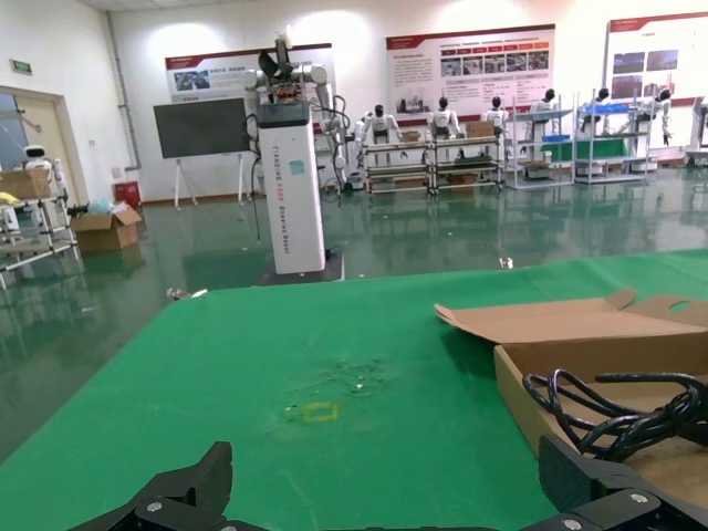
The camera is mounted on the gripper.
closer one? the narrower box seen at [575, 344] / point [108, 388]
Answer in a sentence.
The closer one is the narrower box seen at [575, 344].
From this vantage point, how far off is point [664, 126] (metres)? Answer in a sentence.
It's roughly 5.95 m from the lens.
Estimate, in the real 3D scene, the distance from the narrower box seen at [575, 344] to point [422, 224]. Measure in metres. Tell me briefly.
Estimated: 3.93 m.
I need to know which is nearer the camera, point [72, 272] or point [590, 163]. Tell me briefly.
point [72, 272]
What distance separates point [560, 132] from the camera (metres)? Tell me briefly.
Looks like 5.86 m.
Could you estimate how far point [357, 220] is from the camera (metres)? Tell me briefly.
About 4.69 m from the camera.
